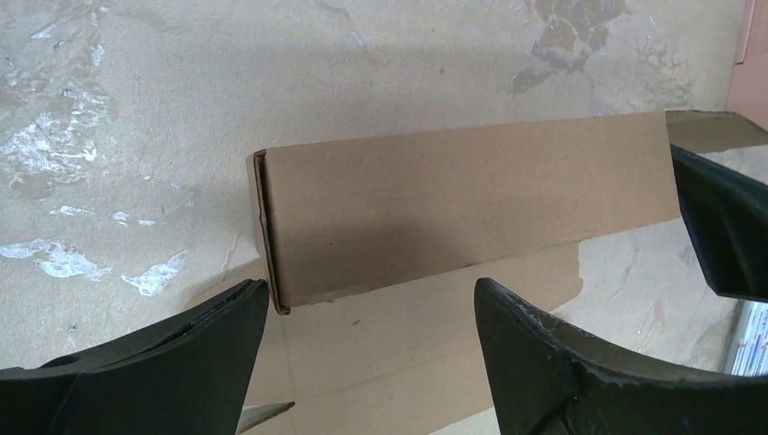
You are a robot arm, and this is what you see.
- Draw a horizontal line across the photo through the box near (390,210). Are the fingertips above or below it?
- below
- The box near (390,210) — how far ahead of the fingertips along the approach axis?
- 11 mm
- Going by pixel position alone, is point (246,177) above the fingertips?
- yes
